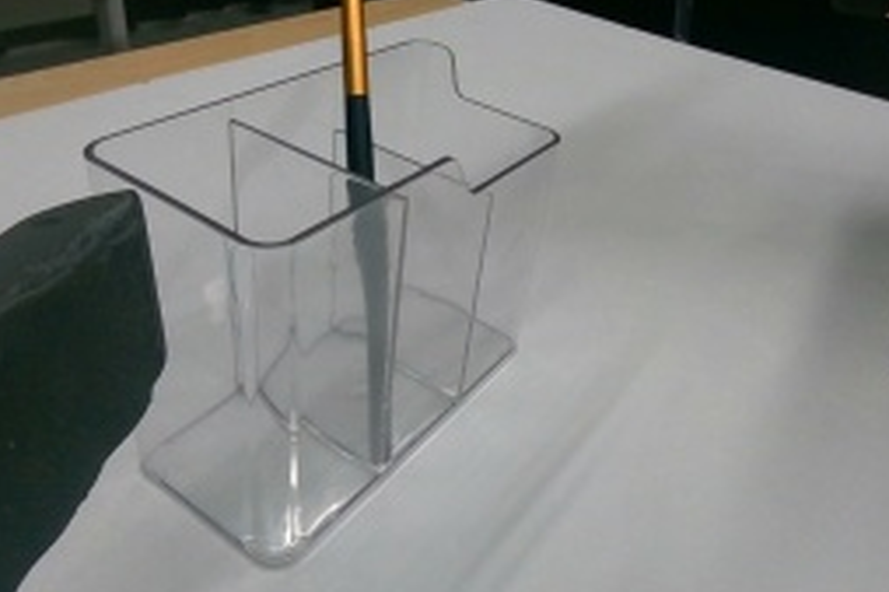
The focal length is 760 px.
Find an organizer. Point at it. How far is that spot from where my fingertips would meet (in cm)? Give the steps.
Where the fingertips would meet: pixel (544, 266), depth ≈ 11.2 cm
Organizer: pixel (344, 281), depth ≈ 16.5 cm
Ahead = object depth - fingertip depth = 16.5 - 11.2 = 5.3 cm
Right of the fingertips ≈ -3.8 cm
Down from the fingertips ≈ 0.4 cm
Distance = sqrt(ahead^2 + right^2 + down^2) = sqrt(5.3^2 + (-3.8)^2 + 0.4^2) = 6.5 cm
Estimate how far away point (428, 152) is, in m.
0.27
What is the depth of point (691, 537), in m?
0.22
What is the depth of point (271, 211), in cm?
20.2
